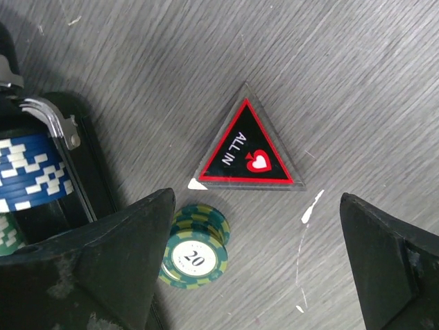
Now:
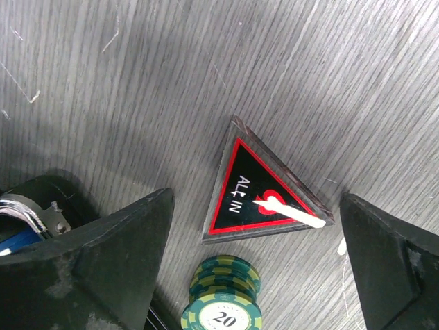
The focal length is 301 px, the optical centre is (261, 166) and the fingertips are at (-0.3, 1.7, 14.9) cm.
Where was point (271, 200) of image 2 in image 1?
[259, 159]
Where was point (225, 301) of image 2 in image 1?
[199, 240]
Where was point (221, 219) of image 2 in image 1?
[213, 167]
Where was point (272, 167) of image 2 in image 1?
[268, 130]
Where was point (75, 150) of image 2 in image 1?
[97, 78]
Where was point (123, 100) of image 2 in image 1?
[155, 44]
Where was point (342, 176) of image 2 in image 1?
[321, 152]
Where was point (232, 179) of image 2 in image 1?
[232, 134]
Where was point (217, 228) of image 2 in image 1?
[207, 175]
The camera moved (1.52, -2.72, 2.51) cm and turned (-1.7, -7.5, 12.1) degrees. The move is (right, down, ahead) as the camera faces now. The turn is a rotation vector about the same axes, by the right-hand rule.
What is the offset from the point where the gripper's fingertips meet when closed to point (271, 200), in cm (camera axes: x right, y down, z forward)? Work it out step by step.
Same point in image 1: (259, 159)
Lens distortion: small
Corrected for the turn = (259, 159) rotated by (1.7, 7.5, -12.1) degrees = (296, 146)
Parallax in y = 146 - 200 = -54 px
Pixels from centre = 146 - 166 = -20 px
Depth = (focal length * move down - pixels from centre * move ahead) / parallax = (301 * (-2.72) - (-20) * 2.51) / (-54) = (-818.72 - (-50.2)) / (-54) = -768.52 / (-54) = 14.2 cm
Right of the camera = (x - centre x) * depth / focal length = (271 - 261) * 14.2 / 301 = 0.5 cm
Down from the camera = (y - centre y) * depth / focal length = (200 - 166) * 14.2 / 301 = 1.6 cm
Offset = (right, down, depth) - fingertips = (0.5, 1.6, 14.2) - (-0.3, 1.7, 14.9) = (0.8, -0.1, -0.7) cm
Between the fingers? yes
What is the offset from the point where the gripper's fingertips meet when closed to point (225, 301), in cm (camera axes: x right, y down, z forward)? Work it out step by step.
Same point in image 1: (199, 240)
Lens distortion: small
Corrected for the turn = (199, 240) rotated by (1.7, 7.5, -12.1) degrees = (255, 237)
Parallax in y = 237 - 301 = -64 px
Pixels from centre = 237 - 166 = 71 px
Depth = (focal length * move down - pixels from centre * move ahead) / parallax = (301 * (-2.72) - 71 * 2.51) / (-64) = (-818.72 - 178.21) / (-64) = -996.93 / (-64) = 15.6 cm
Right of the camera = (x - centre x) * depth / focal length = (225 - 261) * 15.6 / 301 = -1.9 cm
Down from the camera = (y - centre y) * depth / focal length = (301 - 166) * 15.6 / 301 = 7.0 cm
Offset = (right, down, depth) - fingertips = (-1.9, 7.0, 15.6) - (-0.3, 1.7, 14.9) = (-1.6, 5.3, 0.7) cm
Between the fingers? no
